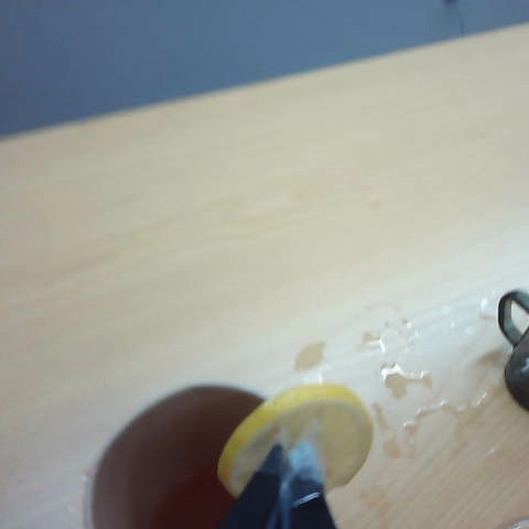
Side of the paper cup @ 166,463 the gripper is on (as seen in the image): right
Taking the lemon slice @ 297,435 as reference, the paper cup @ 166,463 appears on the left side in the photo.
